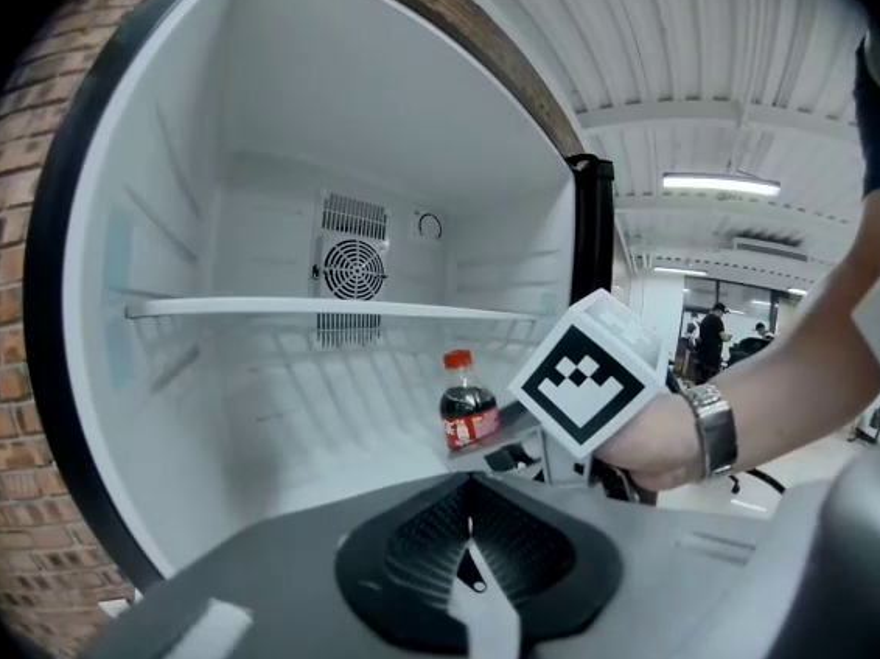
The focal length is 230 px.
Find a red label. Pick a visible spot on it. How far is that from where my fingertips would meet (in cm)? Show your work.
Where the fingertips would meet: at (479, 466), depth ≈ 11.0 cm
Red label: at (462, 431), depth ≈ 22.5 cm
Forward = object depth − fingertip depth = 22.5 − 11.0 = 11.5 cm
Right of the fingertips ≈ -0.8 cm
Down from the fingertips ≈ 1.8 cm
Distance = √(forward² + right² + down²) = √(11.5² + (-0.8)² + 1.8²) = 11.7 cm
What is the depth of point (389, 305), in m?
0.144
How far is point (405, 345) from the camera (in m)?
0.355
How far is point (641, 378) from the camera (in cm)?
10.2
